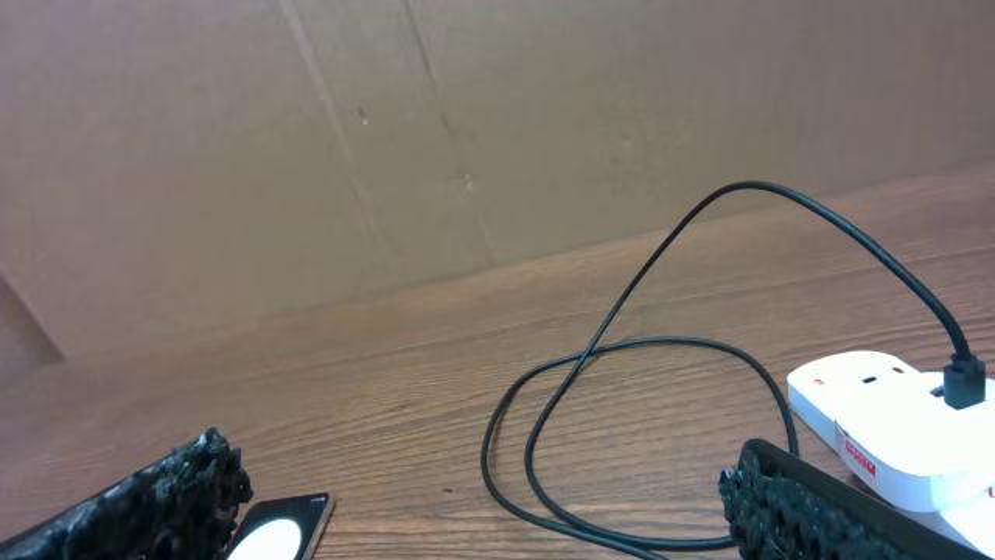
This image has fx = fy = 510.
Approach-axis distance from fingertips to the white adapter, please. Report lengths in inches. Roughly is fine.
4 inches
The white adapter is on the left or the right of the end effector?
right
